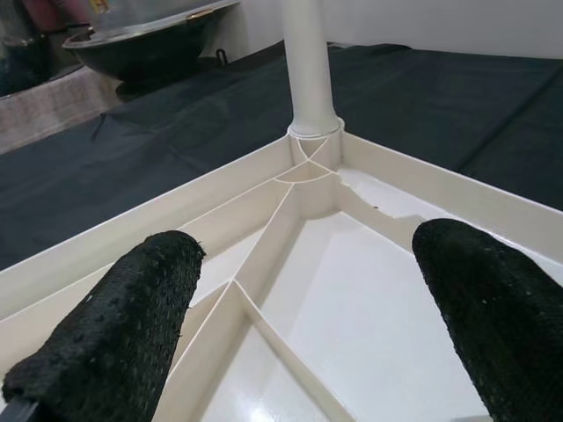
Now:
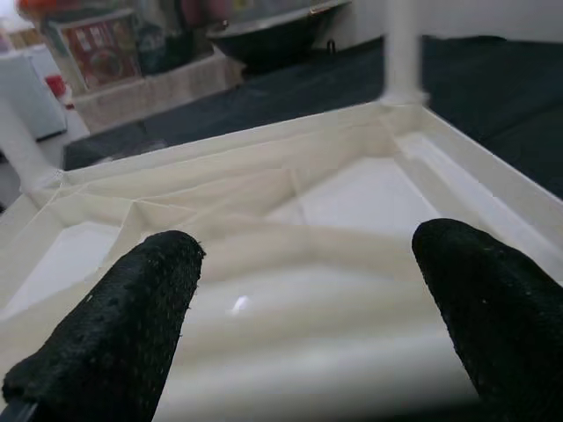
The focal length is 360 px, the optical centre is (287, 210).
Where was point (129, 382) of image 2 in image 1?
on the gripper
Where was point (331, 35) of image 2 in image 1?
[220, 43]
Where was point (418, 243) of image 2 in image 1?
on the gripper
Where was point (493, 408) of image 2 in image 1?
on the gripper
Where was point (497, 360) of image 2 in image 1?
on the gripper
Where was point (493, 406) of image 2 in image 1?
on the gripper
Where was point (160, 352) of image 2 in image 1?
on the gripper
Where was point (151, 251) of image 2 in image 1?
on the gripper
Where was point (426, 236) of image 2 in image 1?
on the gripper
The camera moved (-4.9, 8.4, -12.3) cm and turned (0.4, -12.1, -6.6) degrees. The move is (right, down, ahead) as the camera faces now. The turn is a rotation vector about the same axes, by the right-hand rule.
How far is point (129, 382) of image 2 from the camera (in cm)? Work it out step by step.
In image 1: it moves with the camera, so can't triangulate
Depth by eye ≈ 6.1 cm
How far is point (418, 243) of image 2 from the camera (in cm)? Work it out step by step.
In image 1: it moves with the camera, so can't triangulate
Depth by eye ≈ 9.8 cm
